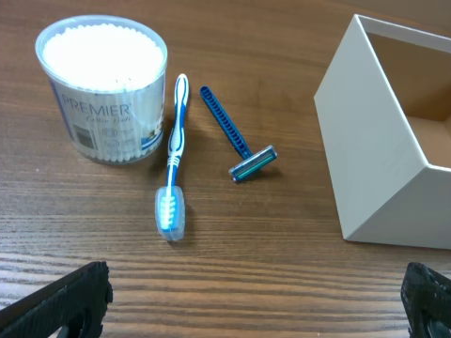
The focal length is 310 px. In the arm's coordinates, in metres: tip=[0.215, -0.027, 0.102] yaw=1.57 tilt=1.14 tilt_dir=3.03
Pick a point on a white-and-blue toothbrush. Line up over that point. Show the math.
White-and-blue toothbrush: pixel (168, 195)
Spot straight below the gripper: below the picture
Error right in the picture ≈ -0.041 m
Error up in the picture ≈ 0.085 m
Picture right, in the arm's axes = (cos(yaw), sin(yaw)) = (cos(1.57), sin(1.57)) = (0.001, 1.000)
Picture up, in the arm's axes = (-sin(yaw), cos(yaw)) = (-1.000, 0.001)
Move = error right · picture right + error up · picture up = -0.041 · (0.001, 1.000) + 0.085 · (-1.000, 0.001) = (-0.085, -0.041) m
Goal = tip + move = (0.215, -0.027) + (-0.085, -0.041) = (0.130, -0.068) m
Distance to move = √((-0.085)² + (-0.041)²) = 0.094 m
Already lined up (within 0.02 m)? 0.094 ≥ 0.02, so no
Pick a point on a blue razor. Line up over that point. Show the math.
Blue razor: pixel (256, 160)
Spot straight below the gripper: below the picture
Error right in the picture ≈ 0.022 m
Error up in the picture ≈ 0.137 m
Picture right, in the arm's axes = (cos(yaw), sin(yaw)) = (cos(1.57), sin(1.57)) = (0.001, 1.000)
Picture up, in the arm's axes = (-sin(yaw), cos(yaw)) = (-1.000, 0.001)
Move = error right · picture right + error up · picture up = 0.022 · (0.001, 1.000) + 0.137 · (-1.000, 0.001) = (-0.137, 0.022) m
Goal = tip + move = (0.215, -0.027) + (-0.137, 0.022) = (0.078, -0.005) m
Distance to move = √((-0.137)² + 0.022²) = 0.139 m
Already lined up (within 0.02 m)? 0.139 ≥ 0.02, so no
